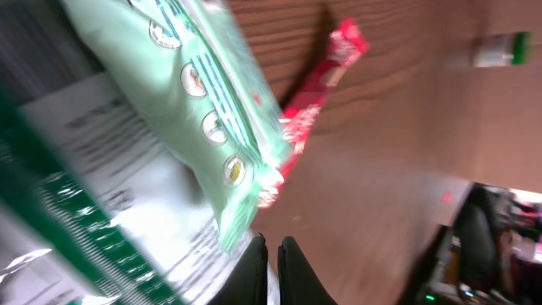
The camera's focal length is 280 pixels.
(1) From the camera's point of view, is point (346, 173) more than 190 mm away? True or false?
Solution: true
(2) Quick one: depth of point (315, 153) (millimeters)?
Solution: 246
(3) What distance is point (375, 167) from the camera at (millimeters)?
Solution: 334
(4) What's the distance to point (288, 23) from the camera position (millimeters)?
Solution: 201
(5) What's the distance between point (288, 23) and point (395, 187) (millimeters)?
Solution: 282
(6) point (395, 187) or point (294, 43) nearer to camera
Solution: point (294, 43)
(7) Distance of point (375, 167) relative to point (346, 173) (millimeters)?
Solution: 66
(8) Could you estimate how far point (522, 121) is from the camera (millimeters)?
Solution: 642
